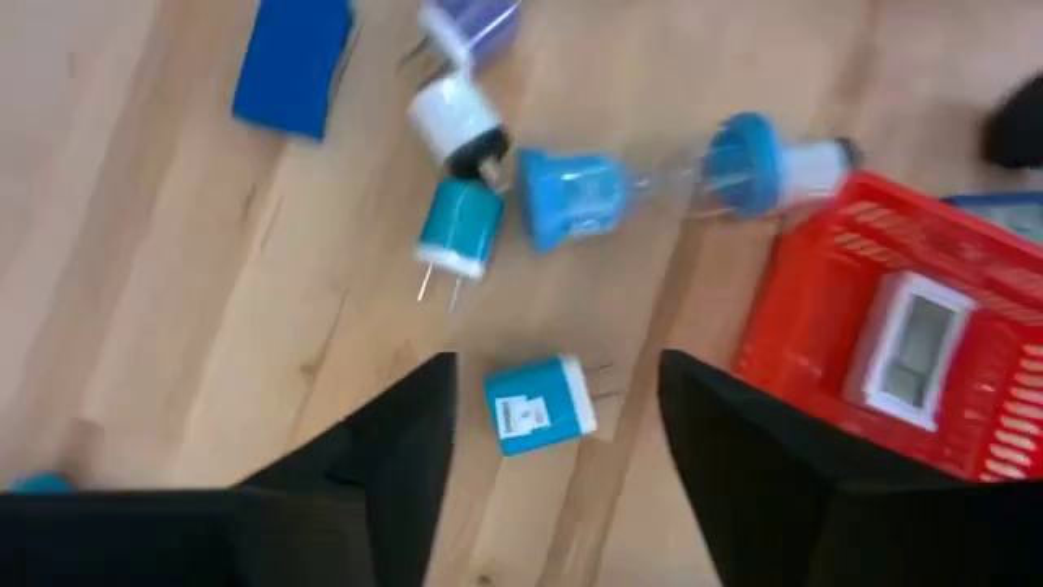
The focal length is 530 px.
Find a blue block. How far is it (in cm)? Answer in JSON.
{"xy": [294, 66], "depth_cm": 21.7}
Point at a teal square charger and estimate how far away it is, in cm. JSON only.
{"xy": [538, 405], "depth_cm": 20.4}
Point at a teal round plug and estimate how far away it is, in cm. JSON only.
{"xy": [457, 229], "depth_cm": 20.5}
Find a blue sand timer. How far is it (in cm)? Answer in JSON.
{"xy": [654, 180], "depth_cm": 24.3}
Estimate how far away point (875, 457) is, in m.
0.064
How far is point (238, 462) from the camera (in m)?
0.228
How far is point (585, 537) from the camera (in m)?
0.236
